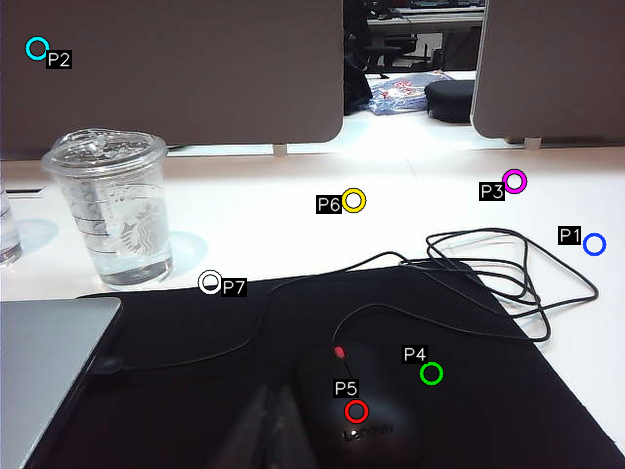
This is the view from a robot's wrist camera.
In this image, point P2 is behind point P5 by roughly 0.393 metres.
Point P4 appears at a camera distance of 0.300 metres.
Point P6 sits 0.559 metres from the camera.
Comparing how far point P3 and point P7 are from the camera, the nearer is point P7.
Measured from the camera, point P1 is 0.450 metres away.
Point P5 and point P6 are 0.347 metres apart.
